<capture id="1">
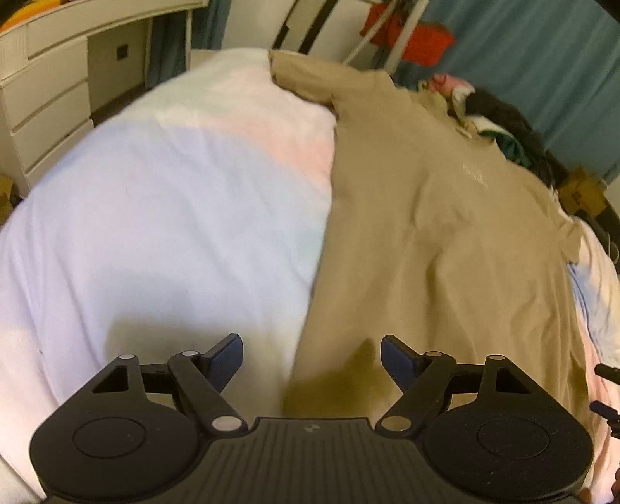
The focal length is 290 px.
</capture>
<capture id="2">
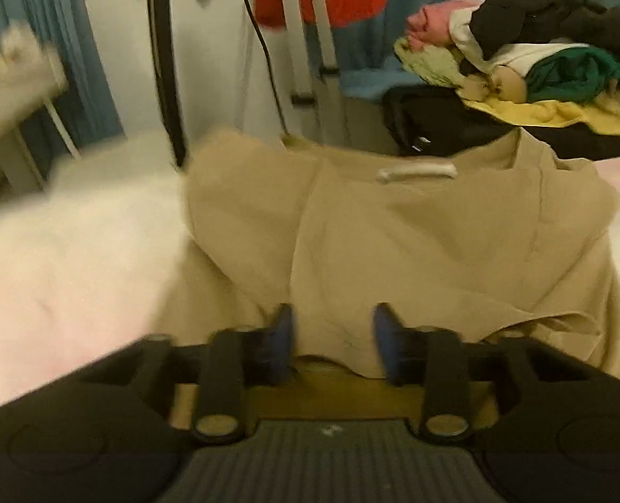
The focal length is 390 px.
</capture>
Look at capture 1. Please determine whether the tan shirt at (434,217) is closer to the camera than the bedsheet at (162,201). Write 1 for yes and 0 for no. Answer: 0
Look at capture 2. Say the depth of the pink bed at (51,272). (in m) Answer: 0.249
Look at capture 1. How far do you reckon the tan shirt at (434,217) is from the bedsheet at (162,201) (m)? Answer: 0.268
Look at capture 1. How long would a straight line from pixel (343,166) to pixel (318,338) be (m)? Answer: 0.191
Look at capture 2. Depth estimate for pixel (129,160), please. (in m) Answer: 0.951
